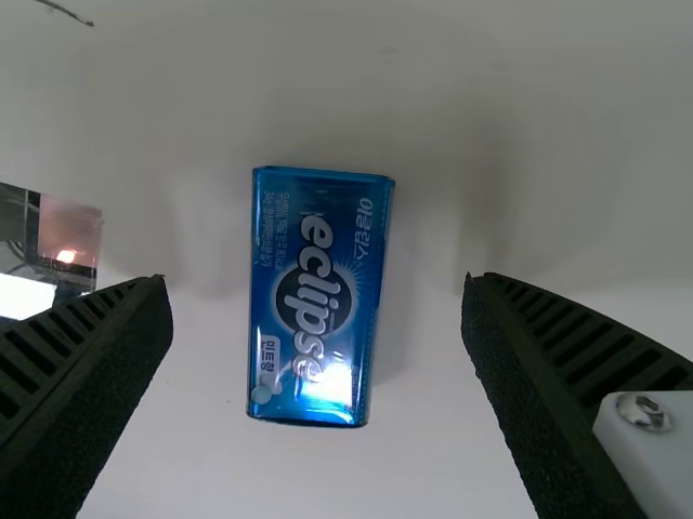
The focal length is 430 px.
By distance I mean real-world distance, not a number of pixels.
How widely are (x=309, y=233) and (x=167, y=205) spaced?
0.053 metres

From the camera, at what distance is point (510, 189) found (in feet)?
0.432

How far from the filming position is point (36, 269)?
0.470ft

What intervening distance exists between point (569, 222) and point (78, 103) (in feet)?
0.514

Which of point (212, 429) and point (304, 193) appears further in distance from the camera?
point (212, 429)

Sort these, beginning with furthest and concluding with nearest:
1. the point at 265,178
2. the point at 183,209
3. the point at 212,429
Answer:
the point at 212,429
the point at 183,209
the point at 265,178

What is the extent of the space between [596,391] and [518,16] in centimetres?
10.3

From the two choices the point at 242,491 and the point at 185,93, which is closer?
the point at 185,93

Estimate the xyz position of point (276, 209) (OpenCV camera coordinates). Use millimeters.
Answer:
(-19, -13, 115)

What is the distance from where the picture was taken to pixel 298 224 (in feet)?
0.378

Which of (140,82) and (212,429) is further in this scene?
(212,429)

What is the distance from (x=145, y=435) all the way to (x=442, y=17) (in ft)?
0.574

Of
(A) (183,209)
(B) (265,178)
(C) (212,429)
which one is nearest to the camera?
(B) (265,178)

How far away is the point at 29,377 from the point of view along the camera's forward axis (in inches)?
2.83

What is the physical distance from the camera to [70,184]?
0.135m

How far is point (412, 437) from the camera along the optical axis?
0.513 ft

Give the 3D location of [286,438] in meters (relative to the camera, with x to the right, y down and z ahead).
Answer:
(-0.023, 0.067, 0.158)

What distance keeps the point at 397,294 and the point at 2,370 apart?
103 millimetres

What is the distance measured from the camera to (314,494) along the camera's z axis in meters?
0.164

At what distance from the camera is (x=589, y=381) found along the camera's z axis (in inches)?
2.80

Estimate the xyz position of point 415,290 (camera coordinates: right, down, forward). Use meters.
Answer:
(0.022, 0.010, 0.141)

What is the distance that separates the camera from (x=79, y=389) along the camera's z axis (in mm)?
71

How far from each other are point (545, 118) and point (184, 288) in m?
0.126
